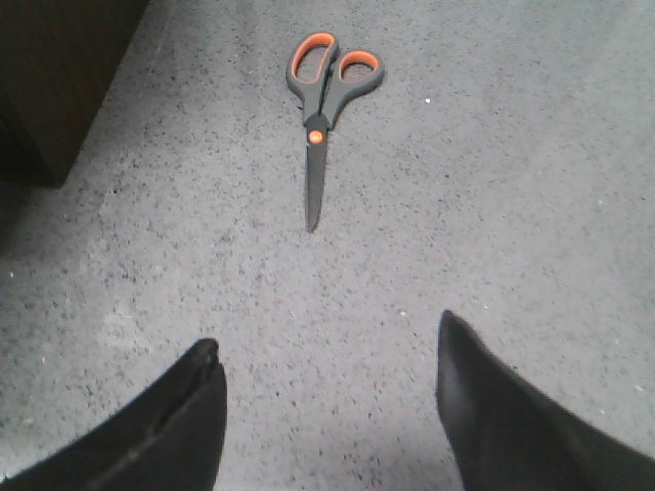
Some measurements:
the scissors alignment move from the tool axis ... 1 centimeter to the left / 3 centimeters up.
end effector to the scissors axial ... 31 centimeters.
